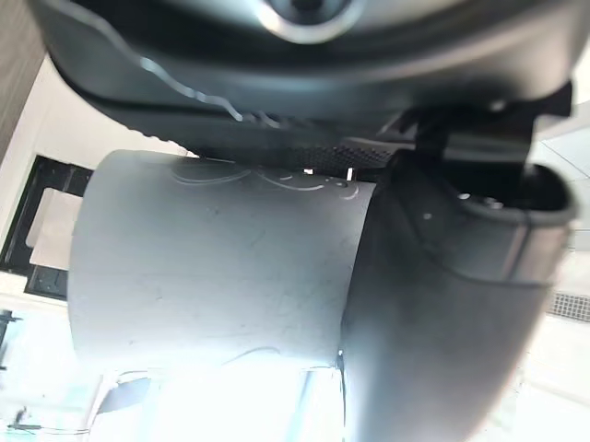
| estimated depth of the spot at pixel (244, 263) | 3.1 inches |
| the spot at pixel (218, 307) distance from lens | 3.0 inches |
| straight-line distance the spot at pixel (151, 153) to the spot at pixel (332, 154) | 2.2 inches |
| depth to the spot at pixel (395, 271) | 2.2 inches |
